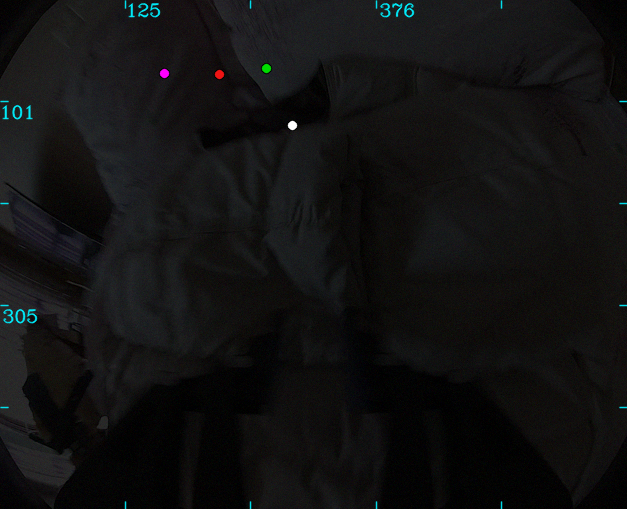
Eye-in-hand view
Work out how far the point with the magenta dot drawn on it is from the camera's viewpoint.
21.1 cm
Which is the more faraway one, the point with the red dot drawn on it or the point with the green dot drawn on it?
the point with the red dot drawn on it
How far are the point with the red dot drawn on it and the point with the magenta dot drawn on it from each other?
8.2 cm
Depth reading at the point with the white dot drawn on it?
23.8 cm
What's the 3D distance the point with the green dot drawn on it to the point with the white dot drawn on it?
8.0 cm
